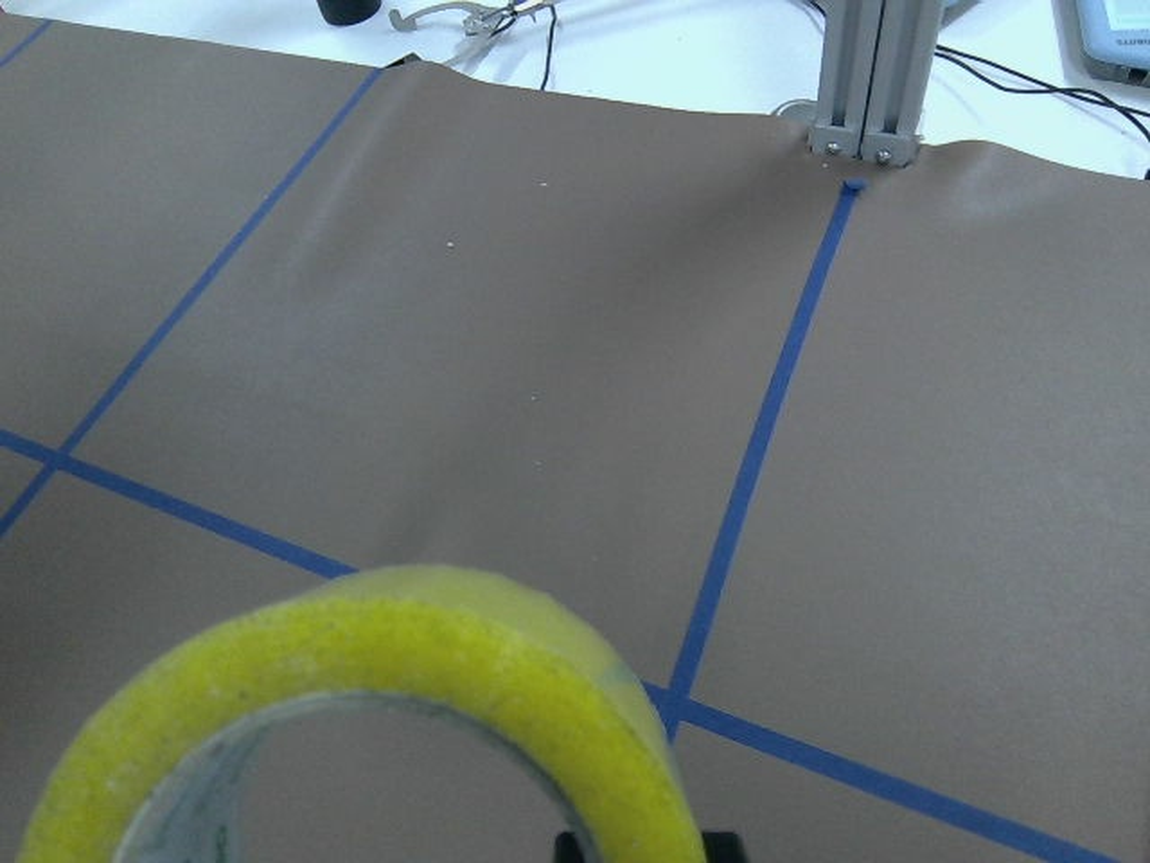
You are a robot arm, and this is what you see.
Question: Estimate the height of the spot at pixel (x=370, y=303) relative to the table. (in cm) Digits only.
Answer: 0.0

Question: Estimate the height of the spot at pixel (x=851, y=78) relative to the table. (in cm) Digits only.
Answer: 6.2

